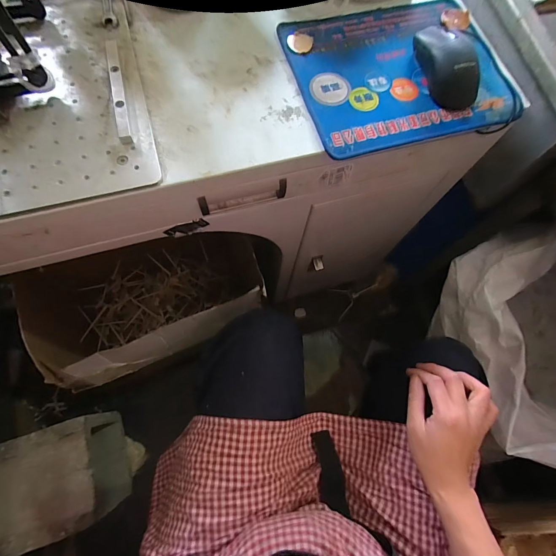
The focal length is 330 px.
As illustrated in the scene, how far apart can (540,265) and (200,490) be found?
2.072ft

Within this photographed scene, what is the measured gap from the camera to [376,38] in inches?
16.69

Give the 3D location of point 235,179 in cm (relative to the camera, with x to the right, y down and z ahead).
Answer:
(-4.8, -11.1, 36.7)

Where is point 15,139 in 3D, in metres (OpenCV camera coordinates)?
(-0.272, -0.143, 0.338)

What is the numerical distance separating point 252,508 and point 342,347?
0.551 metres

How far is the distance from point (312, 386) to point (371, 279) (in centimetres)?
41.5

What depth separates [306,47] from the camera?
406 mm

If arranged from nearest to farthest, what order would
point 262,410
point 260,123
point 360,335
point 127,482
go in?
1. point 260,123
2. point 262,410
3. point 127,482
4. point 360,335

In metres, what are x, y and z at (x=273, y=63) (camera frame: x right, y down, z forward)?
(-0.005, -0.263, 0.400)

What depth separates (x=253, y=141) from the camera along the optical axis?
14.41 inches

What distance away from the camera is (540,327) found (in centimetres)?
73.5

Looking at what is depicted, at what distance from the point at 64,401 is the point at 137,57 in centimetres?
89.7

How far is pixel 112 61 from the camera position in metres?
0.367

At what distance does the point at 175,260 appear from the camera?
88.9 centimetres

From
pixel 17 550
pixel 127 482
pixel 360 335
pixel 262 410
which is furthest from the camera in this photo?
pixel 360 335

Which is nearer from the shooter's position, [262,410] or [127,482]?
[262,410]

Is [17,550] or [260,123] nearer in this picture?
[260,123]

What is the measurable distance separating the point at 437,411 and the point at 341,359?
0.503m

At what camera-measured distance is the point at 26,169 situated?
0.326 meters

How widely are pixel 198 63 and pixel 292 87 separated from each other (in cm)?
11.9

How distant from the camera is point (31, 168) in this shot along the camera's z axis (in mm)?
328

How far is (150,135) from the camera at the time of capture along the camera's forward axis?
0.351 metres

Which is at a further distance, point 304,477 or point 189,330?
point 189,330
